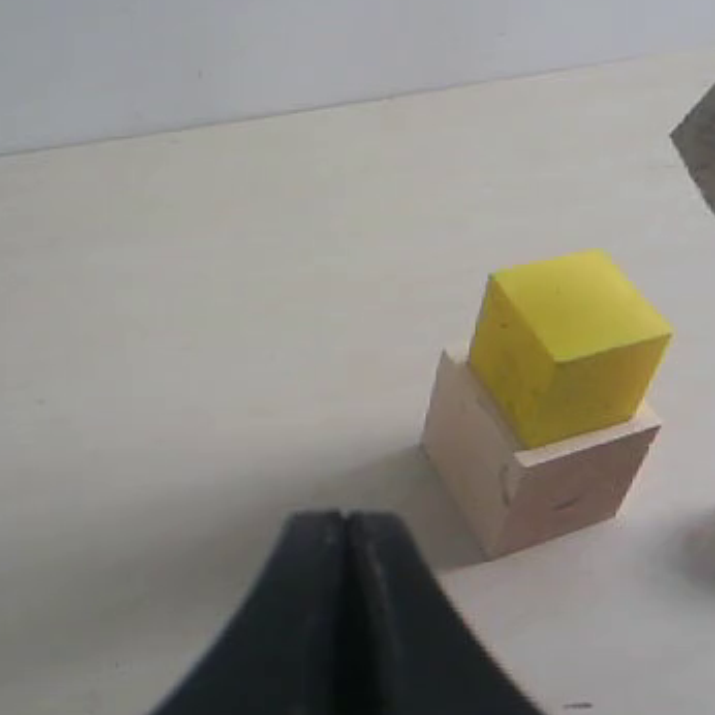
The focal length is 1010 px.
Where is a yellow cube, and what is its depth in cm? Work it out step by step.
Pixel: (569, 342)
Endpoints: (474, 371), (663, 317)
Size in the image = √((663 - 474)² + (371 - 317)²) = 197 px
True size ≈ 9.1 cm
Depth = focal length · true size / size in the image = 1010 · 9.1 / 197 = 46.7 cm
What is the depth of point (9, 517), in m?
0.507
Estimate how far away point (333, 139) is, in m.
0.759
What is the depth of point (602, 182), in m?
0.750
